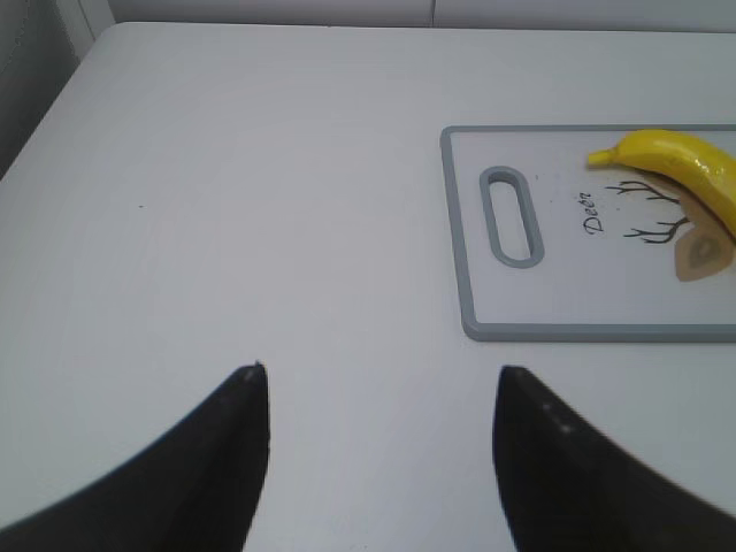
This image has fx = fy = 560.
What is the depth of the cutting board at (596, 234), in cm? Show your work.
Physical size ≈ 18.0 cm
Edge pixels: (452, 234), (687, 234)
Size in the image = 687 - 452 = 235 px
Distance = focal length × physical size / size in the image = 560 × 18.0 / 235 = 42.9 cm
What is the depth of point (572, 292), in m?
0.406
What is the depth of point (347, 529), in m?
0.312
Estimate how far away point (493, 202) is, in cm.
47.0
